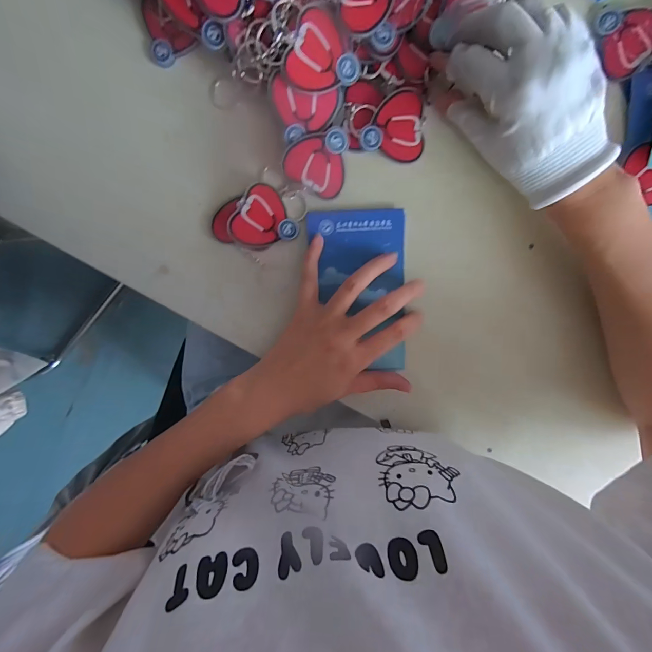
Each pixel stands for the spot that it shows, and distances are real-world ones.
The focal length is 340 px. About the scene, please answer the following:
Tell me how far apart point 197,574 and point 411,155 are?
325mm

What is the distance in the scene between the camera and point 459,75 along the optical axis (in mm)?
234

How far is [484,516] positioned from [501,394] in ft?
0.458

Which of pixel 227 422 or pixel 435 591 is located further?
pixel 227 422

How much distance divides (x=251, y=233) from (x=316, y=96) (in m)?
0.114

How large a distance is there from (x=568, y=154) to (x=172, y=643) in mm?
364

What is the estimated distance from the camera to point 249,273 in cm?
30.0

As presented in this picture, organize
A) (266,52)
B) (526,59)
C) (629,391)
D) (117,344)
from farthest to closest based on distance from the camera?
(117,344) > (629,391) > (266,52) > (526,59)

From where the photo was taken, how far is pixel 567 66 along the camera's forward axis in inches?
7.95

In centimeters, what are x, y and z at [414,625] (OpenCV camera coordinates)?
(4.0, 13.6, 15.5)

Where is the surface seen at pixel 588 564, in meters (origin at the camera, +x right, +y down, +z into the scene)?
(0.132, 0.120, 0.172)

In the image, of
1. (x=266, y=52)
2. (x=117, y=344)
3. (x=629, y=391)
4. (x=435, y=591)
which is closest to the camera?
(x=435, y=591)

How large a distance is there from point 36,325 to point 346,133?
119.0 centimetres

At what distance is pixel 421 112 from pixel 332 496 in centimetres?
29.5

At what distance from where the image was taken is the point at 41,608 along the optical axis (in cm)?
21.7

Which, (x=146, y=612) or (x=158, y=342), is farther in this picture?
(x=158, y=342)

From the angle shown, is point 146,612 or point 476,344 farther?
point 476,344

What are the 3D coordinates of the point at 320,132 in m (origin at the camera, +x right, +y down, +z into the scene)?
(-0.005, -0.151, 0.267)

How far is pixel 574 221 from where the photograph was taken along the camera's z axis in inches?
9.59

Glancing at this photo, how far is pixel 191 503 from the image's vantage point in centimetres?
25.2

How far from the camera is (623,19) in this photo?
0.264 meters

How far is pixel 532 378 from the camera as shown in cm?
30.4

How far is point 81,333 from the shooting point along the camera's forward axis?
1.021 metres
